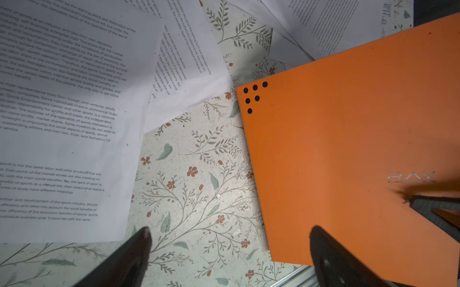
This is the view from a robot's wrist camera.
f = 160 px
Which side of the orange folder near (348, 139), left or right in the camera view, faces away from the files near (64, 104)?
right

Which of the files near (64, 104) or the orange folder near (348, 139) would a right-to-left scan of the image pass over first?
the orange folder

